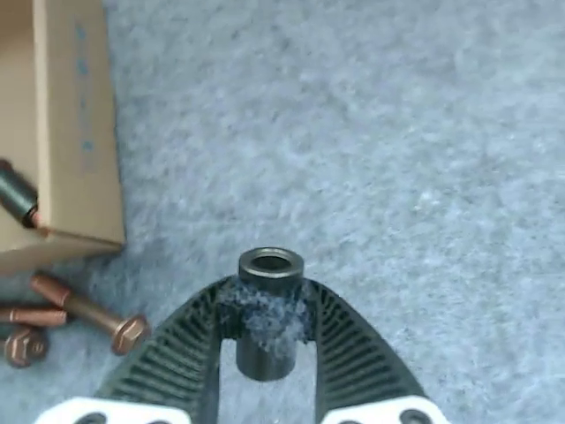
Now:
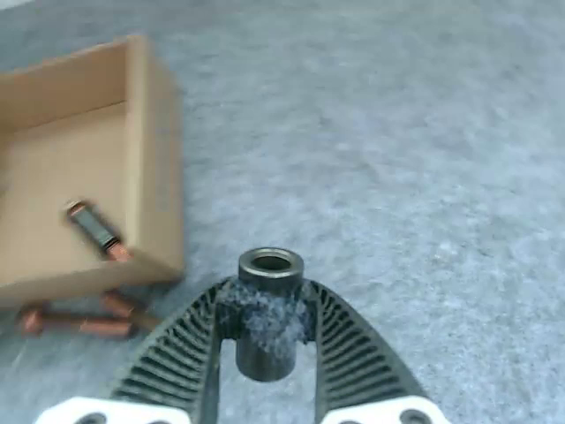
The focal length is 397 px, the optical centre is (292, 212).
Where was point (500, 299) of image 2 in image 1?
[486, 252]
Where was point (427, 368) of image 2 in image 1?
[405, 334]
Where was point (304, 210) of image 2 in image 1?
[263, 157]
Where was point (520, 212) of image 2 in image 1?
[513, 151]
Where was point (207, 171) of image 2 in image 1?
[146, 113]
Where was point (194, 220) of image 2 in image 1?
[133, 175]
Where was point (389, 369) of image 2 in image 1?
on the gripper
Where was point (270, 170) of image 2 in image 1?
[221, 108]
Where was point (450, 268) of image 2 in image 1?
[431, 220]
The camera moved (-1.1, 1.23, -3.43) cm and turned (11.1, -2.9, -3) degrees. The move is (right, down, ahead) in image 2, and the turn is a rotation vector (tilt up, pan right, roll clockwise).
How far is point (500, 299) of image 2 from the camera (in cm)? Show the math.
In image 1: (486, 252)
Lens distortion: small
Corrected for the turn = (486, 252) rotated by (-11.1, 2.9, 3) degrees = (516, 346)
Shift in y = 346 − 299 = 47 px
Pixels from centre = 346 − 212 = 134 px
Depth = (focal length × move down − pixels from centre × move ahead) / shift = (397 × 1.23 − 134 × (-3.43)) / 47 = (488.31 − (-459.62)) / 47 = 947.93 / 47 = 20.2 cm
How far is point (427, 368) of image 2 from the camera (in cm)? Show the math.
In image 1: (405, 334)
Lens distortion: small
Corrected for the turn = (405, 334) rotated by (-11.1, 2.9, 3) degrees = (429, 435)
Shift in y = 435 − 368 = 67 px
Pixels from centre = 435 − 212 = 223 px
Depth = (focal length × move down − pixels from centre × move ahead) / shift = (397 × 1.23 − 223 × (-3.43)) / 67 = (488.31 − (-764.89)) / 67 = 1253.2 / 67 = 18.7 cm
